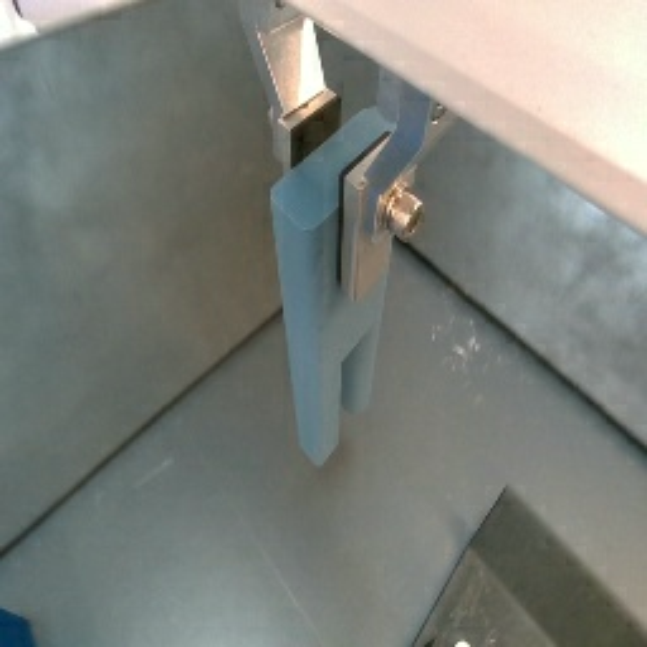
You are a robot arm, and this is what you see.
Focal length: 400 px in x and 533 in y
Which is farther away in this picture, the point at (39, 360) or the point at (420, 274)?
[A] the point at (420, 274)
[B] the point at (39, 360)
[A] the point at (420, 274)
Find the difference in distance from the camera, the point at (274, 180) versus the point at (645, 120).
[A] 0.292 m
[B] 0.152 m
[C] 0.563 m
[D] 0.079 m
[A] 0.292 m
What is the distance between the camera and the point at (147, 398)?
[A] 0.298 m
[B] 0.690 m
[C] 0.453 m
[A] 0.298 m
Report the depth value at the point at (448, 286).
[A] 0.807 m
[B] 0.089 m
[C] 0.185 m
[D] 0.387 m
[D] 0.387 m
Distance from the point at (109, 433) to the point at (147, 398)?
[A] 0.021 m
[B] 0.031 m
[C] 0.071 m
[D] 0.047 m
[B] 0.031 m
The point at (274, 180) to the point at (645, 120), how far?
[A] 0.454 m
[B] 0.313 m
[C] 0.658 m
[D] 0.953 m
[B] 0.313 m
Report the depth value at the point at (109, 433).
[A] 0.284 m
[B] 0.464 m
[A] 0.284 m
